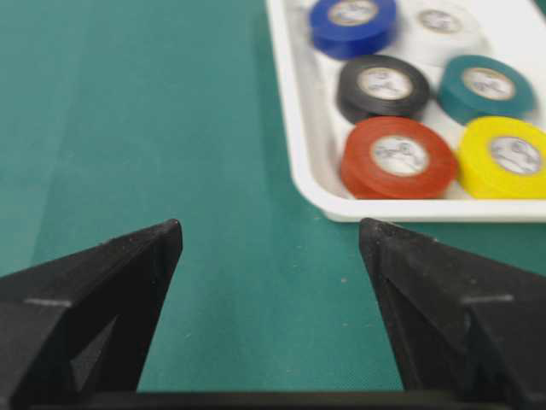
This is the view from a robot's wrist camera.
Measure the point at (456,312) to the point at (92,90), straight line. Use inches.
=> 14.3 inches
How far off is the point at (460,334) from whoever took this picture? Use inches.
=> 3.6 inches
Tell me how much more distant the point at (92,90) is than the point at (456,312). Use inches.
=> 12.1 inches
